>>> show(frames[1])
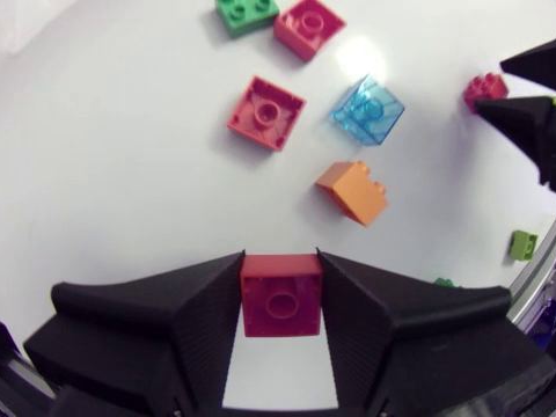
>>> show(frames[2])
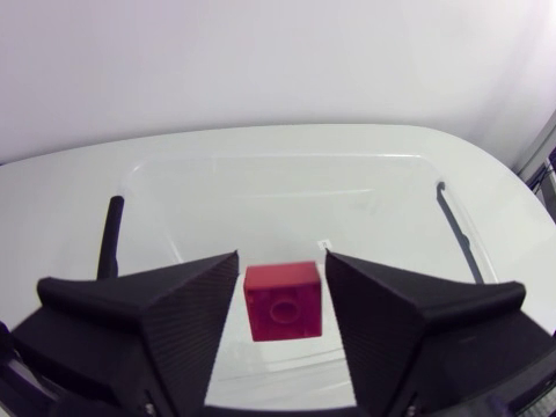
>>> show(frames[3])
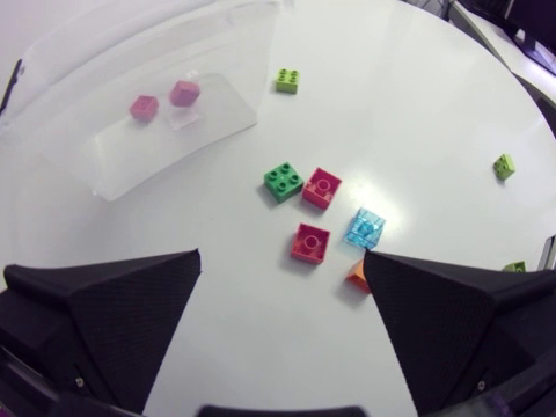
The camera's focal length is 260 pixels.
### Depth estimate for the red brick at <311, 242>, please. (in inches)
10.1 inches

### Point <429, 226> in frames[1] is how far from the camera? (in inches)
7.0 inches

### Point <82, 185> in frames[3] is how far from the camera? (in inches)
11.3 inches

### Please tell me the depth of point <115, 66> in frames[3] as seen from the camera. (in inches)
5.4 inches

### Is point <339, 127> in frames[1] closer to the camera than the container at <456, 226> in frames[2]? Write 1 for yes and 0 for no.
1

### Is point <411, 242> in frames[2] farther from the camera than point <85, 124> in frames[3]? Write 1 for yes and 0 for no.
1

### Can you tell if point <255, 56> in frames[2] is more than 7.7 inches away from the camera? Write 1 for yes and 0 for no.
1

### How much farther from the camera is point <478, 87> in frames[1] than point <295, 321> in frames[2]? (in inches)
2.0 inches

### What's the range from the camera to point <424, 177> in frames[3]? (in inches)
12.2 inches

